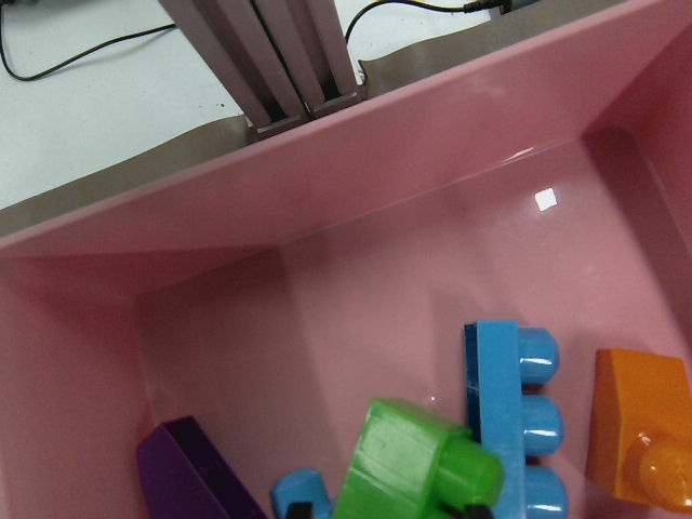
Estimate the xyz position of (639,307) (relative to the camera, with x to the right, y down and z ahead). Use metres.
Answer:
(0.147, 0.025, 0.251)

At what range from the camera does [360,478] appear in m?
0.199

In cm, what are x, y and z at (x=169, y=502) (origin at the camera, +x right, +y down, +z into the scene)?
(-8.5, 11.7, 23.9)

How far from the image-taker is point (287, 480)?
9.97 inches

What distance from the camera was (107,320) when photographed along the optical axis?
275 millimetres

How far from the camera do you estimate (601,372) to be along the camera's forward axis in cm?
23.9

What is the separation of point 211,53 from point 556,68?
0.144 meters

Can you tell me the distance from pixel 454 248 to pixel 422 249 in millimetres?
17

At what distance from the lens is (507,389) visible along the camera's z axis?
220 millimetres

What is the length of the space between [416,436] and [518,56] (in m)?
0.149

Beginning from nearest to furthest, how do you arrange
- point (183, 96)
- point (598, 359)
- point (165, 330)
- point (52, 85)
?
point (598, 359) < point (165, 330) < point (183, 96) < point (52, 85)

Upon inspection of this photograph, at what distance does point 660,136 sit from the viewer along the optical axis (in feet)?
0.818

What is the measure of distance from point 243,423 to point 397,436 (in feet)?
0.355

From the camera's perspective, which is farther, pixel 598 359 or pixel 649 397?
pixel 598 359

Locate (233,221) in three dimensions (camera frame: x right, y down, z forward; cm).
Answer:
(-5.6, -1.8, 24.4)

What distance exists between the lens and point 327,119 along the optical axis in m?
0.193

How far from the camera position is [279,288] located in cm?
28.4

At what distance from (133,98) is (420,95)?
1.202 ft

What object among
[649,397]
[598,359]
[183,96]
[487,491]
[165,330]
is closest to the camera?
[487,491]

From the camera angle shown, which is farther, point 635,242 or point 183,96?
point 183,96

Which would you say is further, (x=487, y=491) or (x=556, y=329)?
(x=556, y=329)

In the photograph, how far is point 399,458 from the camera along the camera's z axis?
0.194 meters

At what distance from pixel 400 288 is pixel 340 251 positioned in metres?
0.040
